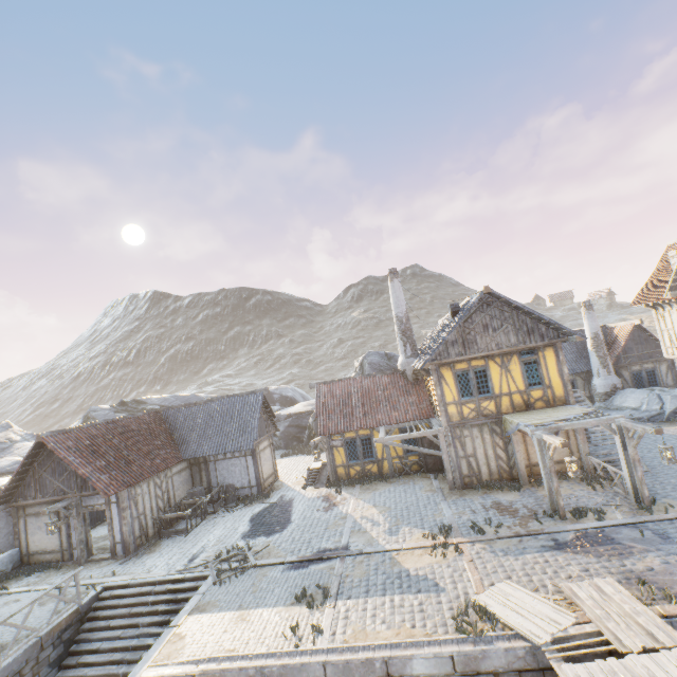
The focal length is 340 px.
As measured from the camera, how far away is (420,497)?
615 inches

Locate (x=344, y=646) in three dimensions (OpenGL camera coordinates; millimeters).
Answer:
(137, -7263, -7973)

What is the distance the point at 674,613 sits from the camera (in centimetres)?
719

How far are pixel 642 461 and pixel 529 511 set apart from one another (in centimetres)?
615

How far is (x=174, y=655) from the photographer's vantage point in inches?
347

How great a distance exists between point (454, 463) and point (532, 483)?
3323 mm

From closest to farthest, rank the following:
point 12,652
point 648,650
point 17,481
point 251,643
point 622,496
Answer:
point 648,650 < point 251,643 < point 12,652 < point 622,496 < point 17,481

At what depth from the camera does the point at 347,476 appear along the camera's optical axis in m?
19.4

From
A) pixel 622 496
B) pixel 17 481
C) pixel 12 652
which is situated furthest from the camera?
pixel 17 481

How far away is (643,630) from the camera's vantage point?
6.77 m

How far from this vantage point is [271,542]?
45.8ft

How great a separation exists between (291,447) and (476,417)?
65.3 ft

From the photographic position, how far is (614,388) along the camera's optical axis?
23750 millimetres

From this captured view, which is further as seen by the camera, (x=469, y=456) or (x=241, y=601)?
(x=469, y=456)

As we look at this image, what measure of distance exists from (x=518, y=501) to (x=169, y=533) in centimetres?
1575

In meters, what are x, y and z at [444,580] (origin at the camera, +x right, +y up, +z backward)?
(3.06, -6.96, -9.75)

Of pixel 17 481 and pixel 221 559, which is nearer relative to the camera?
pixel 221 559

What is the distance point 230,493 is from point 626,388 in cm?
2689

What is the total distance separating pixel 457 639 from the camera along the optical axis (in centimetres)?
763

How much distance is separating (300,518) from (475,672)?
9.61m

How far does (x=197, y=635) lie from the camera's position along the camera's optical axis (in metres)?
9.40

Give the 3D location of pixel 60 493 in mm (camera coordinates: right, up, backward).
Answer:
(-12548, -7003, -15297)

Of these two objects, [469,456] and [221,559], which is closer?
[221,559]
